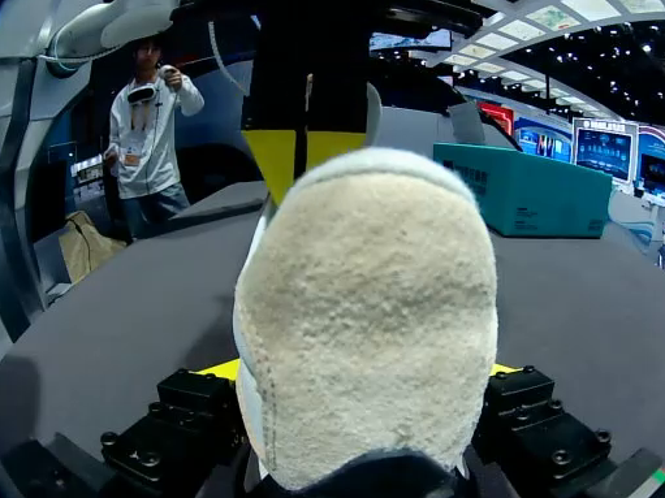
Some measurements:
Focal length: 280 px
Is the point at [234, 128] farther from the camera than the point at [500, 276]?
yep

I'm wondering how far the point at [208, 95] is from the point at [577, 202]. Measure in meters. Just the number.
2.876

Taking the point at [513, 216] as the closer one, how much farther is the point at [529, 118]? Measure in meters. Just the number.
3.933

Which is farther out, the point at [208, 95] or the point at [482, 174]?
point at [208, 95]

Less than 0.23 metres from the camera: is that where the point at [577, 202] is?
nope

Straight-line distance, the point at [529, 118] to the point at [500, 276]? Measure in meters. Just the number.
6.324

